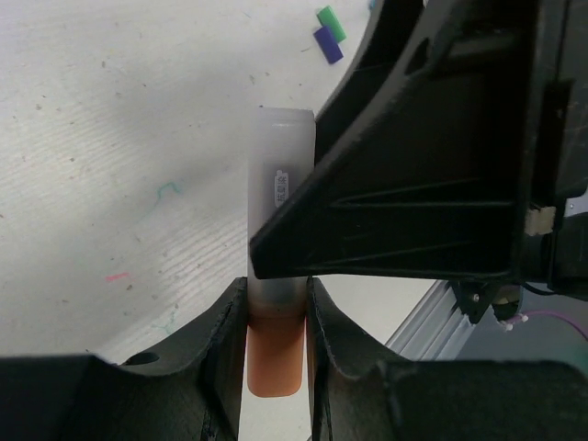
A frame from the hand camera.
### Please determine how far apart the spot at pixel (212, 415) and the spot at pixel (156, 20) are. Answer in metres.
0.245 m.

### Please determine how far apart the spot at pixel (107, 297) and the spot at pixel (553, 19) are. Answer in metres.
0.230 m.

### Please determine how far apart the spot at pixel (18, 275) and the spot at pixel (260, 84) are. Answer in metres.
0.198 m.

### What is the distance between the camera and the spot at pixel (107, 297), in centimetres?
20.9 cm.

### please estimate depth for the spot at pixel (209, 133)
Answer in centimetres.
24.9 cm.

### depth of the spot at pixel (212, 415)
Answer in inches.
2.7 in.

